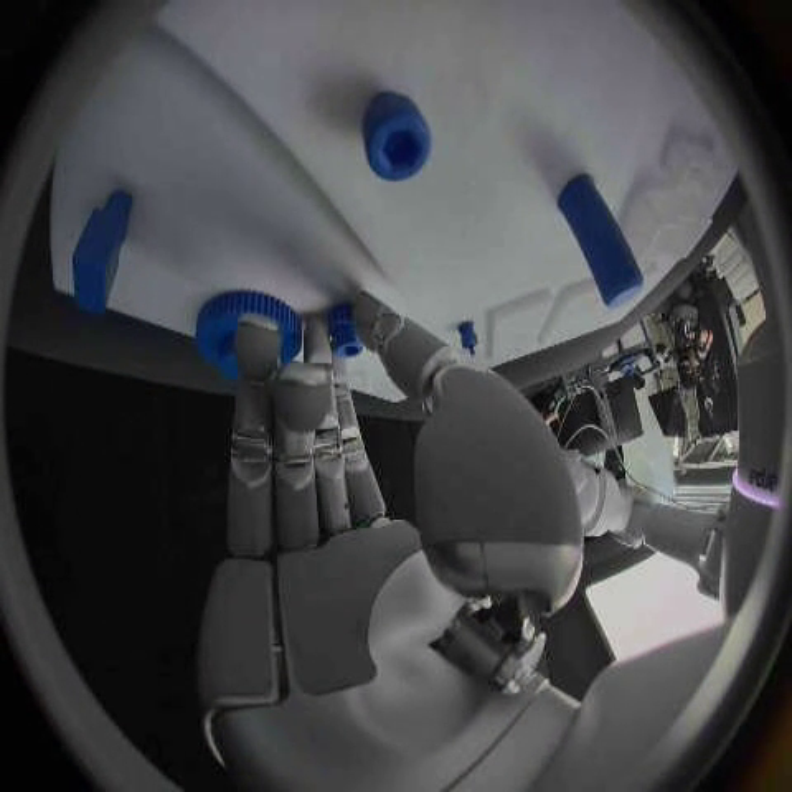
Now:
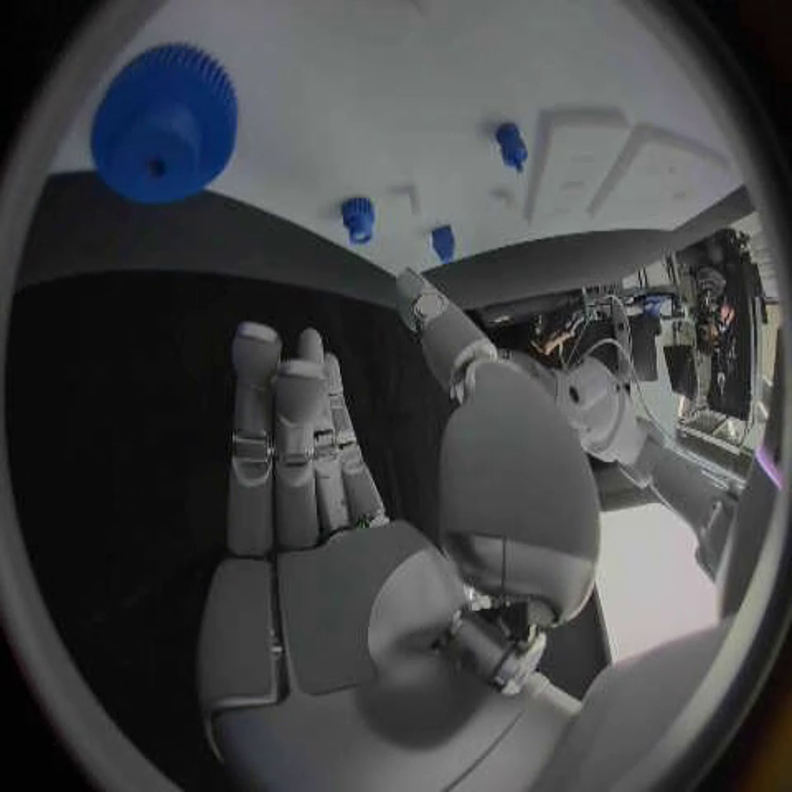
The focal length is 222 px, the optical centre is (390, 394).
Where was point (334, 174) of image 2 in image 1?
[348, 358]
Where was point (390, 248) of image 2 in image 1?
[385, 388]
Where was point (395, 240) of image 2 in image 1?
[389, 384]
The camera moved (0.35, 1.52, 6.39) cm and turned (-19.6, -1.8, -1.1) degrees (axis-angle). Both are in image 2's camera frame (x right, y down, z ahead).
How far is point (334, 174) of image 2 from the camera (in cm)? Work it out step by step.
Match in image 1: (348, 358)
Lens distortion: too large to triangulate
Depth by eye ≈ 9.8 cm
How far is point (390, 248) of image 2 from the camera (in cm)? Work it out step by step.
Match in image 1: (385, 388)
Lens distortion: too large to triangulate
Depth by eye ≈ 20.5 cm
